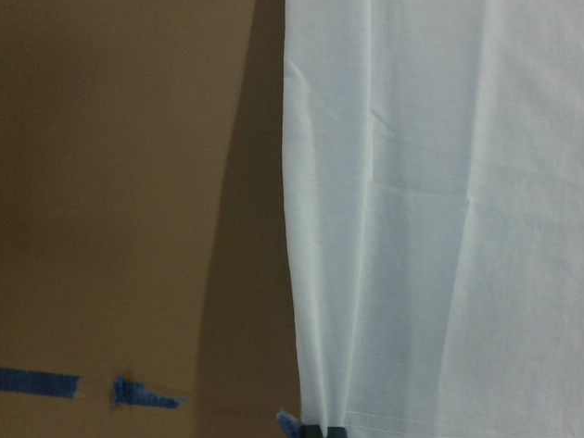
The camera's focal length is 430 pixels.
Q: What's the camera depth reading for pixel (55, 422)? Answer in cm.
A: 19.6
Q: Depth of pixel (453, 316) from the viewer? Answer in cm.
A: 23.1
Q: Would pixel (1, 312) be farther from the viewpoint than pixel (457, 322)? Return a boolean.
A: false
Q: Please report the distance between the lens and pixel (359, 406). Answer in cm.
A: 21.9
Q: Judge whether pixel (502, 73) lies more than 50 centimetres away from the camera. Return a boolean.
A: false
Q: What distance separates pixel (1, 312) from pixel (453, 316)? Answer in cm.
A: 22.3
